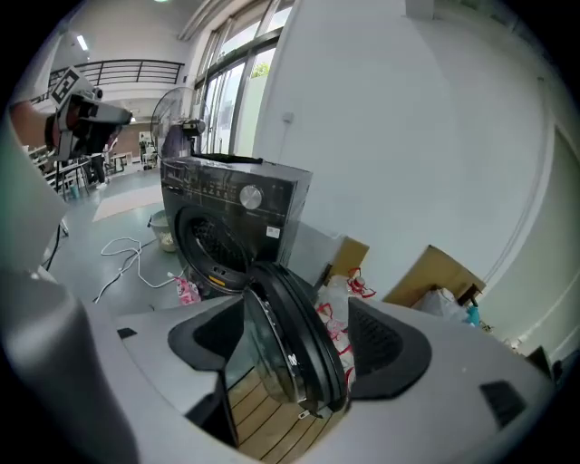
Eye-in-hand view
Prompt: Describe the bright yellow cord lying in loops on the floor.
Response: The cord looped on the floor is white, not yellow.

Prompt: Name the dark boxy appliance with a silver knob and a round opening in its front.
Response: A front-loading washing machine.

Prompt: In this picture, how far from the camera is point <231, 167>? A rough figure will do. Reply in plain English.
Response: Measured from the camera, point <231, 167> is 0.37 metres away.

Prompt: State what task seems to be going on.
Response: Handling the washing machine's round door.

